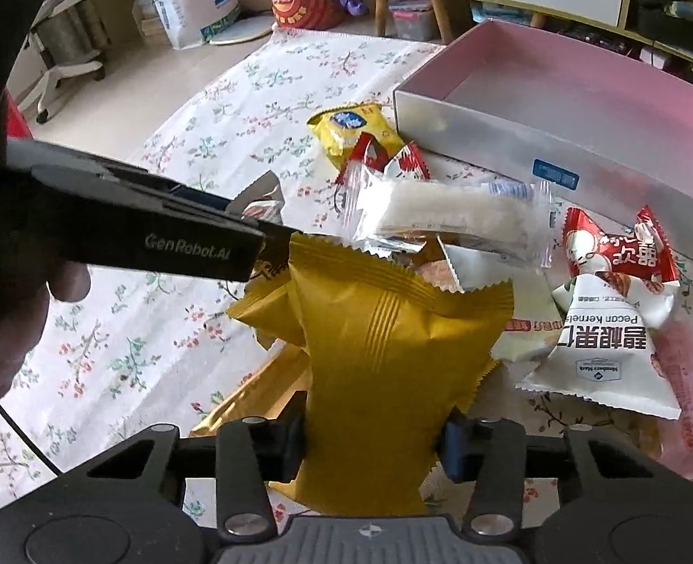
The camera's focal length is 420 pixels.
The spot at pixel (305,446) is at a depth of 0.107 meters.
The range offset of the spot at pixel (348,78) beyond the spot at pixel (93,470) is 0.323 meters.
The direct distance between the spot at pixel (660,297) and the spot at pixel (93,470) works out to 0.212 meters.
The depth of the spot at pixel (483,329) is 0.101 meters.
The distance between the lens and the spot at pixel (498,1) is 0.828 meters.
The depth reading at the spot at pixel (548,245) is 0.223 meters.
